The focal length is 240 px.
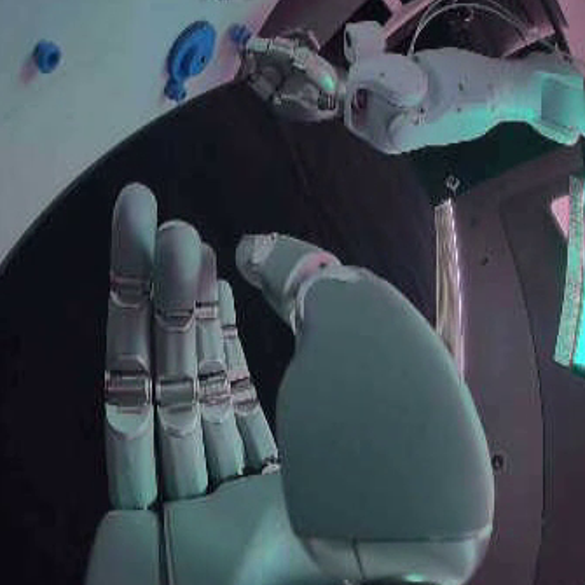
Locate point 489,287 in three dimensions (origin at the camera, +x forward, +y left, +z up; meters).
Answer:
(1.610, -1.686, 0.092)

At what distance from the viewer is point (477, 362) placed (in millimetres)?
1428

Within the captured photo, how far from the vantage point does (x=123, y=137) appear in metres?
0.204

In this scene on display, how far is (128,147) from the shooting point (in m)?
0.223

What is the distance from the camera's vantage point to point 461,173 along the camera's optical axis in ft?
7.409

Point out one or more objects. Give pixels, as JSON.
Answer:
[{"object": "gear", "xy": [191, 49]}]

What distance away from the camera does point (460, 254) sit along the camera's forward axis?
2027 mm

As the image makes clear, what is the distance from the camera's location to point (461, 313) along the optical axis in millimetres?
1734

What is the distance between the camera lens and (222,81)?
0.319 m

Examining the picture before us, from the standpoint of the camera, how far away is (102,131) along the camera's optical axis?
166 mm
